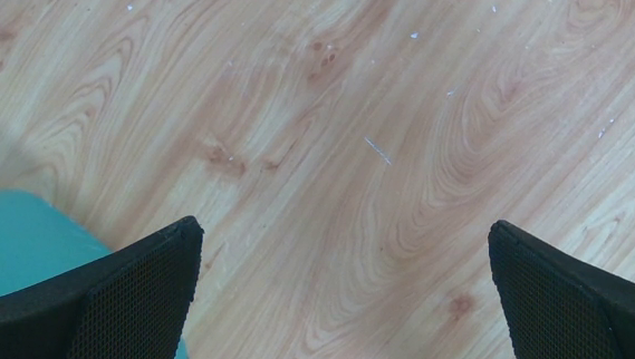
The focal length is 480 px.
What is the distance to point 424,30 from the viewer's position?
0.278 metres

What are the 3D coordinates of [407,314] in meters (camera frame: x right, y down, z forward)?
(0.054, 0.081, 0.288)

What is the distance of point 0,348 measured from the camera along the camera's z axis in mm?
67

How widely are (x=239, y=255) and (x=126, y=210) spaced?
8.2 centimetres

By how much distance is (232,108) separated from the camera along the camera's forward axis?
0.304 metres

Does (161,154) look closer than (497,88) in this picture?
No

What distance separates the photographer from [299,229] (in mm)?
299

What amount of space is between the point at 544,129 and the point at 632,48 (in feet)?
0.214

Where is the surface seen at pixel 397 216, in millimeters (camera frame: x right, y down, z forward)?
(48, 22, 286)

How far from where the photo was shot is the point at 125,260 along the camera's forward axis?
0.108m

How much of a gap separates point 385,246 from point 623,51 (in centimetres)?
17.4

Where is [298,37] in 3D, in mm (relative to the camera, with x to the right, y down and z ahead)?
(-11, -87, 293)

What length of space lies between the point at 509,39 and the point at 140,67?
0.753 feet

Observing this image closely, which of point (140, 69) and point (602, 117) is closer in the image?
point (602, 117)

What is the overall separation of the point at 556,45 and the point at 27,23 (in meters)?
0.338

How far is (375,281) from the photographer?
0.953 ft

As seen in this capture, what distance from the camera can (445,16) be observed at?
27.5 cm

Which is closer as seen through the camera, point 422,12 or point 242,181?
point 422,12

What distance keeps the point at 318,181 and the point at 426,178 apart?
2.56 inches

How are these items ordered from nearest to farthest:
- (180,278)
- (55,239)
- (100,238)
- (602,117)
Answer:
(180,278) → (602,117) → (55,239) → (100,238)

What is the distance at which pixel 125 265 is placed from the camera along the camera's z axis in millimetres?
105

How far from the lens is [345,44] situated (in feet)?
0.944

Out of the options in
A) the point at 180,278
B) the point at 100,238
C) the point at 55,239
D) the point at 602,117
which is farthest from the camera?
the point at 100,238
